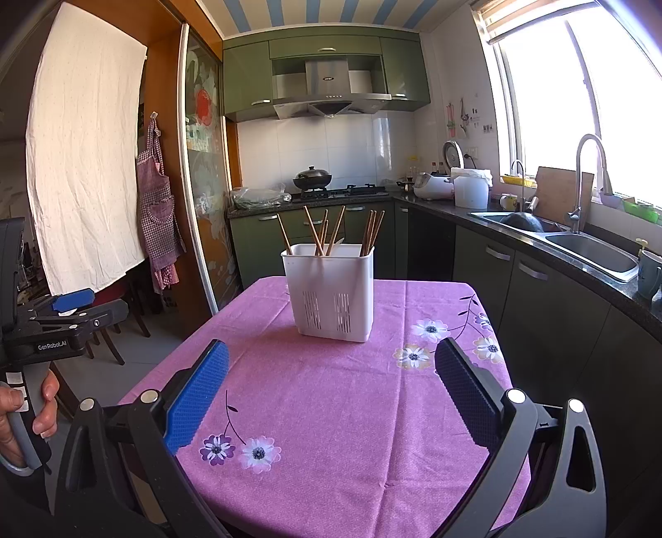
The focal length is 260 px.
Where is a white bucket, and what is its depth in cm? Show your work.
Pixel: (332, 294)
Endpoints: (289, 293), (373, 293)
Size in the image = 373 − 289 = 84 px
True size ≈ 14.1 cm
Distance = focal length × true size ÷ size in the image = 260 × 14.1 ÷ 84 = 43.6 cm
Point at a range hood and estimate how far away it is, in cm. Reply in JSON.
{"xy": [329, 96], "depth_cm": 161.6}
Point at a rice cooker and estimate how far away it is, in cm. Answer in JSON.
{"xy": [433, 186], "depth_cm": 144.9}
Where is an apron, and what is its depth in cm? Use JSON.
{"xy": [161, 240], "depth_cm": 121.8}
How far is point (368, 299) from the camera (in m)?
0.39
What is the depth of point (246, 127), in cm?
205.2
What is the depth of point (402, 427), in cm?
25.9
